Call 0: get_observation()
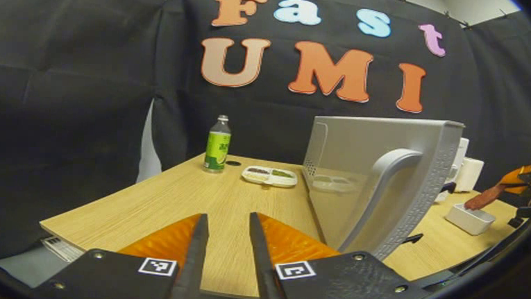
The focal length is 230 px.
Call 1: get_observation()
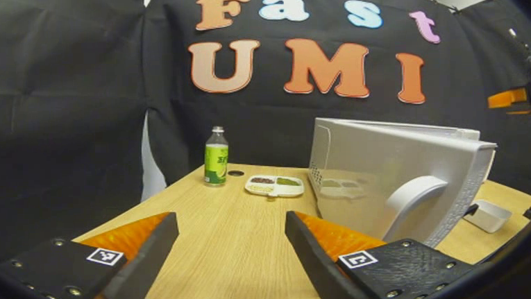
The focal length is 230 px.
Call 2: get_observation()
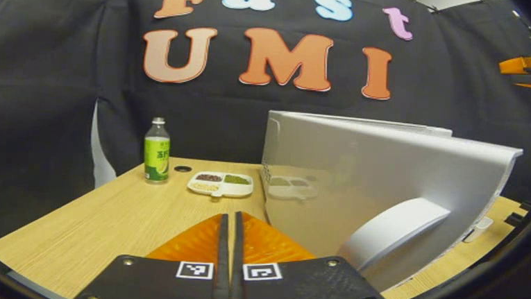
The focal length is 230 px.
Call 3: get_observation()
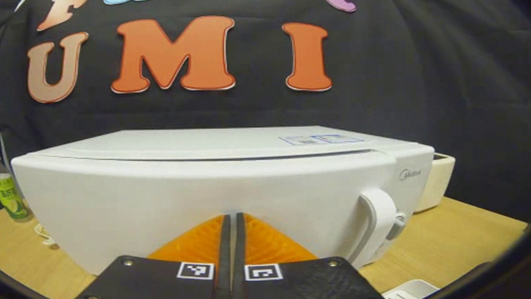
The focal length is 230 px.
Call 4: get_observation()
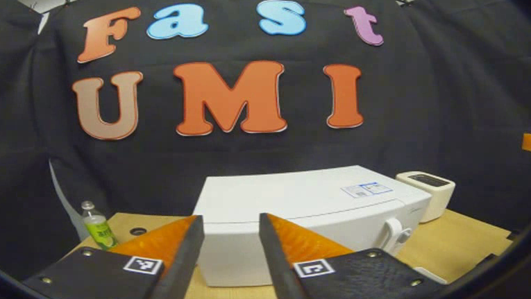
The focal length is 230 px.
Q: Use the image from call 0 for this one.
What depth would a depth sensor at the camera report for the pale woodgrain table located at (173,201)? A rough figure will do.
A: 40 cm
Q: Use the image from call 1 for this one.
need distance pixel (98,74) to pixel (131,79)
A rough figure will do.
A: 20 cm
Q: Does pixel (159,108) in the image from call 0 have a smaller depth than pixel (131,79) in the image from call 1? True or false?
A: false
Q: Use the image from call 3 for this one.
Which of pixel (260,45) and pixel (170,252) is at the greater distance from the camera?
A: pixel (260,45)
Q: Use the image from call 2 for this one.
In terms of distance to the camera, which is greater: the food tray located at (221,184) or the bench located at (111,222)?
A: the food tray
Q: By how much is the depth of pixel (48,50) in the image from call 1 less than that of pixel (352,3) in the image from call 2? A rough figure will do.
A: 43 cm
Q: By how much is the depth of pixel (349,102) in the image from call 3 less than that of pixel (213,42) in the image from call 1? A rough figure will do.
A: 17 cm
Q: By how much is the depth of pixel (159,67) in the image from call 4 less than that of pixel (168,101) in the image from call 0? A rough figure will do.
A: 37 cm
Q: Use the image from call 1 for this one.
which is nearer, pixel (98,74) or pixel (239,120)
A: pixel (98,74)
